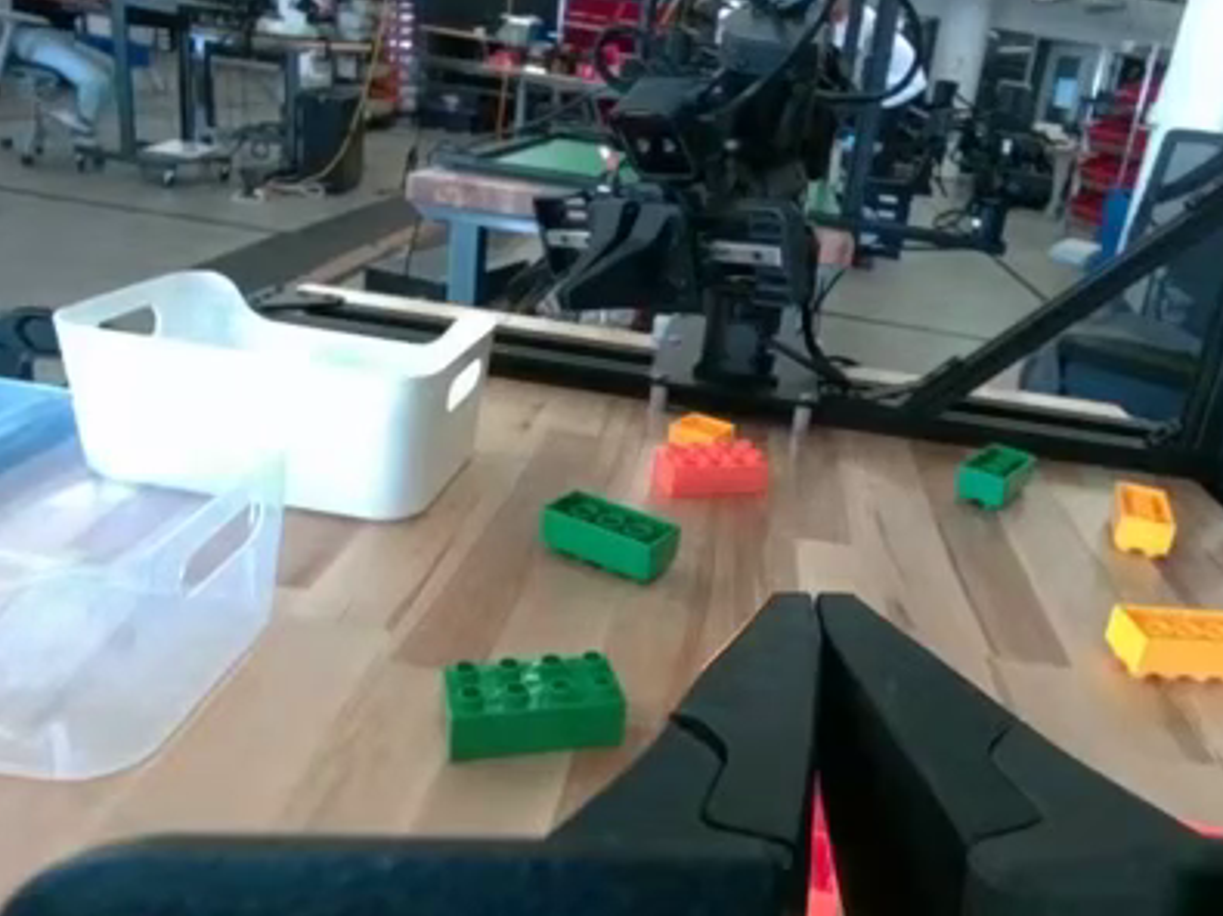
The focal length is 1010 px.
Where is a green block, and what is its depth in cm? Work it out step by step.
Position in the image: (527, 707)
Edges: (449, 713), (625, 696)
Size in the image = √((625 − 449)² + (713 − 696)²) = 177 px
True size ≈ 6.3 cm
Depth = focal length × true size ÷ size in the image = 1010 × 6.3 ÷ 177 = 35.9 cm
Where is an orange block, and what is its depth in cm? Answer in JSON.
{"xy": [1168, 642], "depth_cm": 46.9}
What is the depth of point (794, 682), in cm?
8.2
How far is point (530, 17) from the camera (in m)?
4.35
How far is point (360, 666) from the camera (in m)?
0.40
